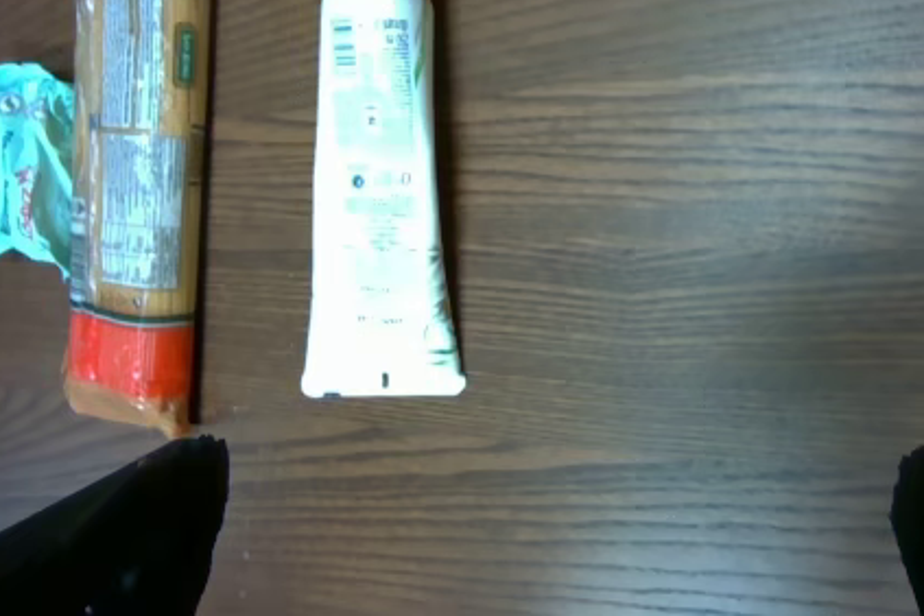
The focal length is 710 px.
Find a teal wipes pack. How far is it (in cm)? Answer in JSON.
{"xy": [29, 101], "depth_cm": 41.6}
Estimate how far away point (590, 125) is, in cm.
31.6
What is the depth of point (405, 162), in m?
0.312
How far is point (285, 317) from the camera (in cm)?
38.1
